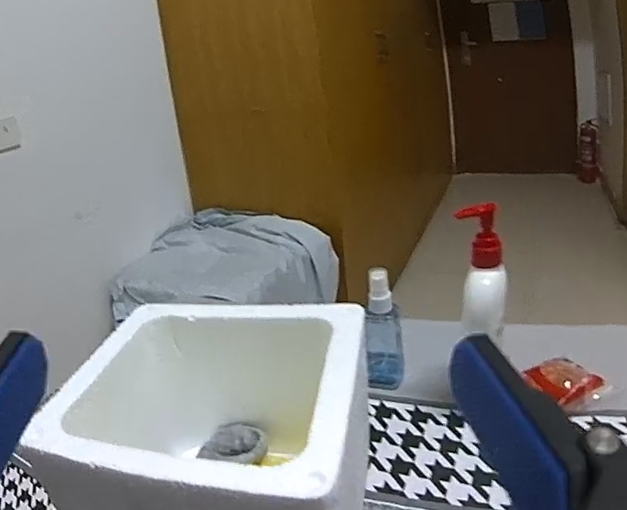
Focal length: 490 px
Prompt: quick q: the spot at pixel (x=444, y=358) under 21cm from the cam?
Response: No.

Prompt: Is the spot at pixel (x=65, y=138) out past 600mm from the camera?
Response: Yes.

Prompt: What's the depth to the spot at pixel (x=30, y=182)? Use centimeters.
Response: 114.7cm.

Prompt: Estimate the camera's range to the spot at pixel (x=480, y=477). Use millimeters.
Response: 369mm.

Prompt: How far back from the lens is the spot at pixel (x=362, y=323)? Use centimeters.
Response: 32.7cm.

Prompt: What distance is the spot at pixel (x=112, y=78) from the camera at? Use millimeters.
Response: 1374mm.

